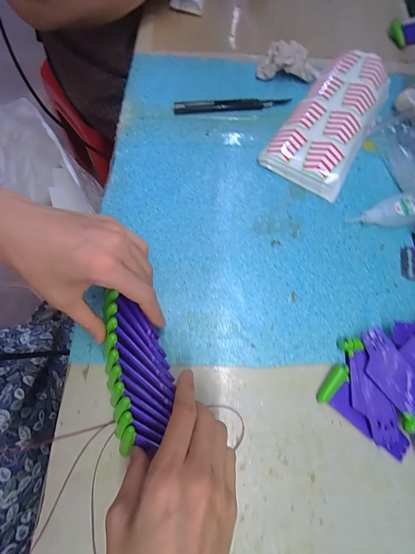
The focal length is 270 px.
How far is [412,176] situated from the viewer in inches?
13.01

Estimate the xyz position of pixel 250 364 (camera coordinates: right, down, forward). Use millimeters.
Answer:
(44, 88, 271)

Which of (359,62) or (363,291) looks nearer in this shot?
(363,291)

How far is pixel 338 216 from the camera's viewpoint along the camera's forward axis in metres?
0.328

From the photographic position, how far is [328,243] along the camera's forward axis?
31.6cm

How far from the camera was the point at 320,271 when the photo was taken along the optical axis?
304 millimetres

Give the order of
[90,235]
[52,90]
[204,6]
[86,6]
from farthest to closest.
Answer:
1. [52,90]
2. [204,6]
3. [86,6]
4. [90,235]

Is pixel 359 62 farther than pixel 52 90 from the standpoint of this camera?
No

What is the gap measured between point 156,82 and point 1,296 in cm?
100.9

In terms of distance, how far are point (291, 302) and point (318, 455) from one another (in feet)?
0.475

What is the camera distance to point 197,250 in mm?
309

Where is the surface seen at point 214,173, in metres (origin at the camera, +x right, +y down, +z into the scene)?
(0.009, -0.134, 0.345)

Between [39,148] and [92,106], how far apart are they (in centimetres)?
13.8

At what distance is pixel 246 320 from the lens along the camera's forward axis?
28.5cm

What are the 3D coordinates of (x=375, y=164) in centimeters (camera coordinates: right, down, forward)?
(22.1, -14.9, 35.2)

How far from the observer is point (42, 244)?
0.192 metres

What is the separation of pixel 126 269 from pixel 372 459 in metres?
0.279

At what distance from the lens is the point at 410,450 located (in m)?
0.247

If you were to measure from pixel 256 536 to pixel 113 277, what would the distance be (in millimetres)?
248

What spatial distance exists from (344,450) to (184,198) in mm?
313

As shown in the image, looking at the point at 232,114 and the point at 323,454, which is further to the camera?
the point at 232,114

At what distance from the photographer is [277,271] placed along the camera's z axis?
0.303m

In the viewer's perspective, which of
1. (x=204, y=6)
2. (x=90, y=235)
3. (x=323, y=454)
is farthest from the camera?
(x=204, y=6)
